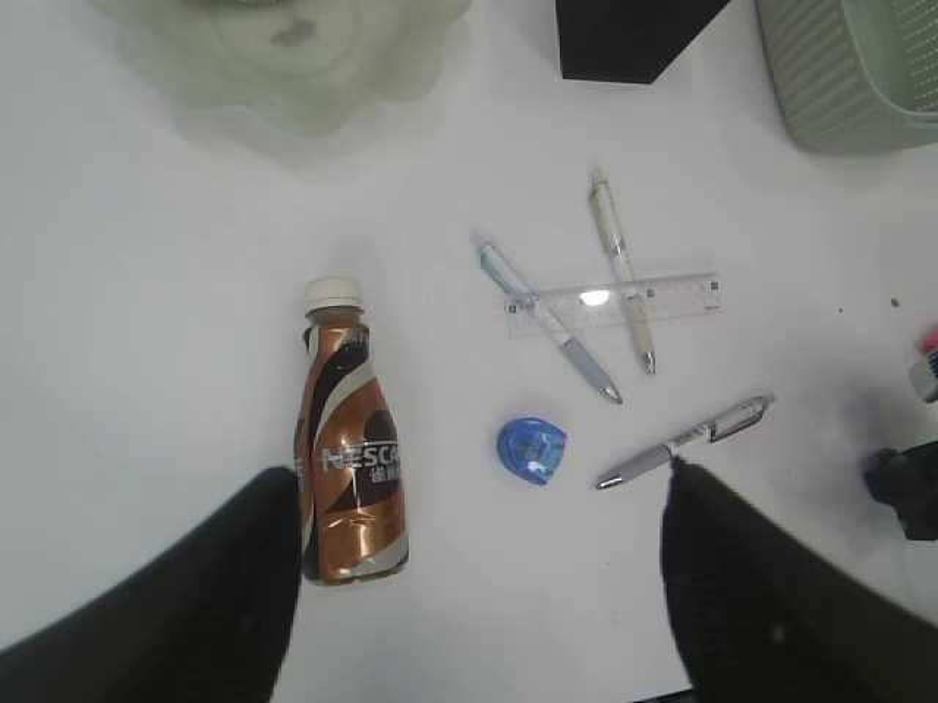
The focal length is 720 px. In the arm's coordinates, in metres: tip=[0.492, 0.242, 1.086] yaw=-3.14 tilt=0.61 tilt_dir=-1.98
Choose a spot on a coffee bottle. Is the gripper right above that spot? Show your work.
Coffee bottle: at (349, 441)
Where the gripper would land: (337, 478)
Offset right in the image ≈ 0.006 m
Offset up in the image ≈ 0.019 m
Image right, in the arm's axes = (cos(yaw), sin(yaw)) = (cos(-3.14), sin(-3.14)) = (-1.000, -0.002)
Image up, in the arm's axes = (-sin(yaw), cos(yaw)) = (0.002, -1.000)
Move = offset right × image right + offset up × image up = 0.006 × (-1.000, -0.002) + 0.019 × (0.002, -1.000) = (-0.006, -0.019) m
Goal = tip + move = (0.492, 0.242) + (-0.006, -0.019) = (0.486, 0.223) m
Length of the move = √((-0.006)² + (-0.019)²) = 0.01992 m
Lined up (within 0.02 m)? 0.01992 < 0.02, so yes
